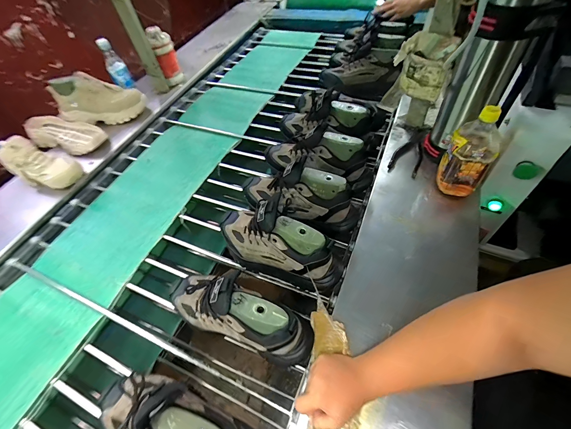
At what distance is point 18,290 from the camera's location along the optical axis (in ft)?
2.27

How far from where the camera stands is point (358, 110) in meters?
0.73

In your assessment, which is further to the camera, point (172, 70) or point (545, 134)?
point (172, 70)

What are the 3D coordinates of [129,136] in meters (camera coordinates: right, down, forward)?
(-0.572, -0.286, 1.014)

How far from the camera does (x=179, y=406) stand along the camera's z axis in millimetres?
399

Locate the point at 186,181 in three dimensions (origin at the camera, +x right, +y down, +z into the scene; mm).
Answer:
(-307, -103, 859)

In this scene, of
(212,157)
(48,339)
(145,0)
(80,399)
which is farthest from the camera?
(145,0)

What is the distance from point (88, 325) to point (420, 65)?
976 millimetres

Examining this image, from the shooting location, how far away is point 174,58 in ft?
3.75

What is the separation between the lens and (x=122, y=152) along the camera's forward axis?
98.5cm

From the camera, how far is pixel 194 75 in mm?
1298

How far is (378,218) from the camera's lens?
64.6 cm

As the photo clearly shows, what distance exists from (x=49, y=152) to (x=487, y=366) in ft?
4.42

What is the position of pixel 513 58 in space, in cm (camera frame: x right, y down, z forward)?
(40.7, -27.8, 49.7)

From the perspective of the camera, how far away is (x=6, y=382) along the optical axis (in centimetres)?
57.2

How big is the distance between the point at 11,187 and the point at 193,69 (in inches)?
34.19

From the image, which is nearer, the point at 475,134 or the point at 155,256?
the point at 475,134

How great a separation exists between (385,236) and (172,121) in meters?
0.91

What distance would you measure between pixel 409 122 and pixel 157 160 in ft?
2.69

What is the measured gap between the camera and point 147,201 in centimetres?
82.4

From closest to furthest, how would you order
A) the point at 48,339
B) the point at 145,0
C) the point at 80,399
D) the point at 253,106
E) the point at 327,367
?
the point at 327,367 → the point at 80,399 → the point at 48,339 → the point at 253,106 → the point at 145,0

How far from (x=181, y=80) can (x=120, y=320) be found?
101.4 cm
